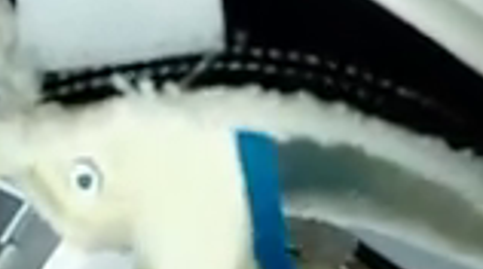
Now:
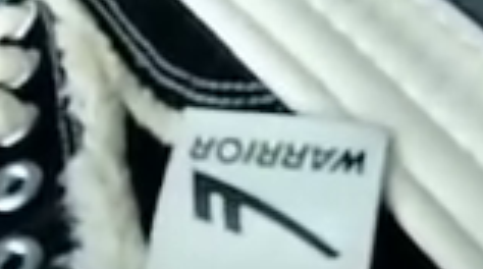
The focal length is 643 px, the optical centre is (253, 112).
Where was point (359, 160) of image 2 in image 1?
out of view
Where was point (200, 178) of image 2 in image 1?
out of view
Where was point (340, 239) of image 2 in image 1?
out of view
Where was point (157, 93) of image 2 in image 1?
out of view
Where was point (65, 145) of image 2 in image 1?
out of view
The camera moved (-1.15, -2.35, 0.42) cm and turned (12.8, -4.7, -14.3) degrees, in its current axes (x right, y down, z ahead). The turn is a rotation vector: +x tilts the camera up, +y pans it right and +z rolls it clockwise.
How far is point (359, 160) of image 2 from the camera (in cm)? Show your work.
In image 1: out of view, so can't triangulate
Depth by eye ≈ 9.5 cm
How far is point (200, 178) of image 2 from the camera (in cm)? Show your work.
In image 1: out of view, so can't triangulate
Depth by eye ≈ 10.2 cm
